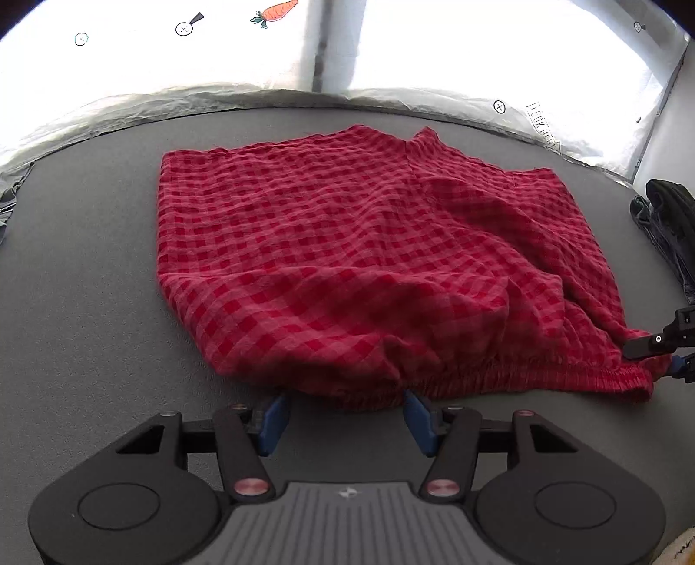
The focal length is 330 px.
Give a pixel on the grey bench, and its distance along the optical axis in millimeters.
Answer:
(87, 269), 213 millimeters

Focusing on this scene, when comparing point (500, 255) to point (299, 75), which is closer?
point (500, 255)

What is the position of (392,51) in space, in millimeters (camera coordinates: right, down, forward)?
(72, -421, 387)

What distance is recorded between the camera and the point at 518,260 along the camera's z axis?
9.65 inches

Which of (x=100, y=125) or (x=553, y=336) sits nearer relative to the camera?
(x=553, y=336)

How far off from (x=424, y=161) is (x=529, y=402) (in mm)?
303

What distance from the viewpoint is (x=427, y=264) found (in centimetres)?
25.7

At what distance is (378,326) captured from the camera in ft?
0.53

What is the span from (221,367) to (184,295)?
0.168ft

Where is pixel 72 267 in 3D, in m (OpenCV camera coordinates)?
(-0.246, -0.043, 0.211)

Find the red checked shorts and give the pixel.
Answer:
(369,260)

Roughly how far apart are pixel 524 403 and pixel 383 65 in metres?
0.52

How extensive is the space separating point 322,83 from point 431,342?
0.47 metres

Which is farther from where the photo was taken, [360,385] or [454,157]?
[454,157]

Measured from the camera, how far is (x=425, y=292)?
0.16 metres

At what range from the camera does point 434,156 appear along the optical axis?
14.83 inches

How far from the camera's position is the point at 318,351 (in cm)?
14.1

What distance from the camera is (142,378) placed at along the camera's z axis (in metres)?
0.17

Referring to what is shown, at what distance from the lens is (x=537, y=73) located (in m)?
0.42
